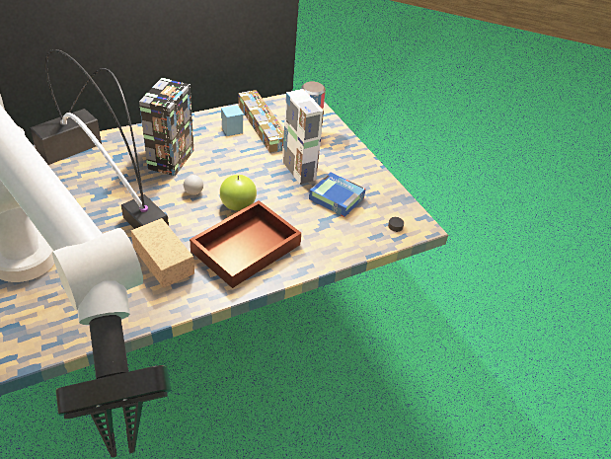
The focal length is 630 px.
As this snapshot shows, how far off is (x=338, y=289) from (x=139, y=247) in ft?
3.112

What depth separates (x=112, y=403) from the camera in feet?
2.622

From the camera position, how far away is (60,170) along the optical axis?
1.311 meters

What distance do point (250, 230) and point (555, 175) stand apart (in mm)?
1702

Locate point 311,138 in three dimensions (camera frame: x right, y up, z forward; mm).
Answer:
(12, 183, 1263)

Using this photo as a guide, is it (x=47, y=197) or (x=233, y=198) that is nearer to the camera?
(x=47, y=197)

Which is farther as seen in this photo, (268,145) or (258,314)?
(258,314)

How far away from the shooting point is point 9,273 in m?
1.064

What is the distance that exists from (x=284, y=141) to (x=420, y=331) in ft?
2.693

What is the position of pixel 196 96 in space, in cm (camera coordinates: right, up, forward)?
(-28.2, 34.6, 162.9)

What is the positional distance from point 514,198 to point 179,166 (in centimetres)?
148.2

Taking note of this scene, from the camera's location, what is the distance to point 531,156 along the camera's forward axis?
2.578 metres

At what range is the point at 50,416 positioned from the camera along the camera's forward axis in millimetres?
1589

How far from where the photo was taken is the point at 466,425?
1.656 meters

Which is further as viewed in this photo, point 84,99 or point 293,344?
point 293,344

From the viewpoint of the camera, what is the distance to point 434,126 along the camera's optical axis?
105.70 inches

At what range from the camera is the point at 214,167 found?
4.449ft
